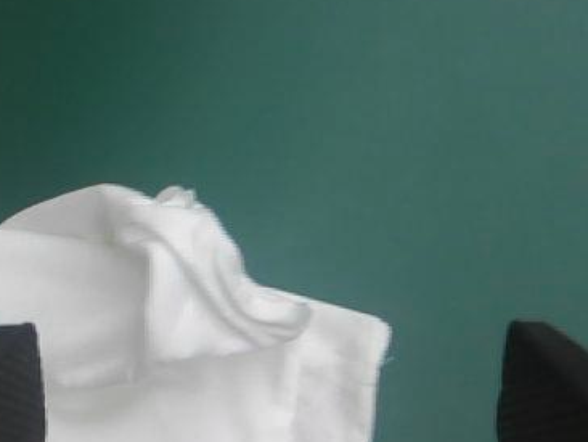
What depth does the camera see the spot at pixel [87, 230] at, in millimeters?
316 mm

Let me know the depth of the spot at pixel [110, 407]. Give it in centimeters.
29.9 cm

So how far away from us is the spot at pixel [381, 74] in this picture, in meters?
0.353 m

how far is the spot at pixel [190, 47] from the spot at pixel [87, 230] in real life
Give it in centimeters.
9.4 cm

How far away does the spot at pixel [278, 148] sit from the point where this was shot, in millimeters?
337 mm

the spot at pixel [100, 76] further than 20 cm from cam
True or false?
True

